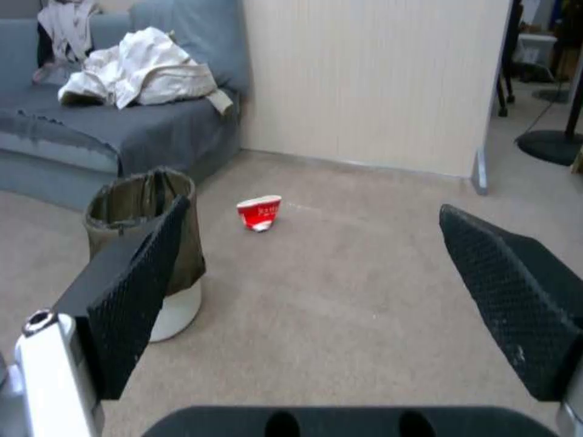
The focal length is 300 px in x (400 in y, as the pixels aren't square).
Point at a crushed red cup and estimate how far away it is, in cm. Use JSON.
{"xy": [258, 213], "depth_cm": 104.7}
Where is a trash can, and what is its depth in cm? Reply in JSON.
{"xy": [128, 205], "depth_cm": 76.0}
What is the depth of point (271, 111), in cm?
155.4
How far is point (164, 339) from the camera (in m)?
0.709
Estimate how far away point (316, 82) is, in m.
1.427
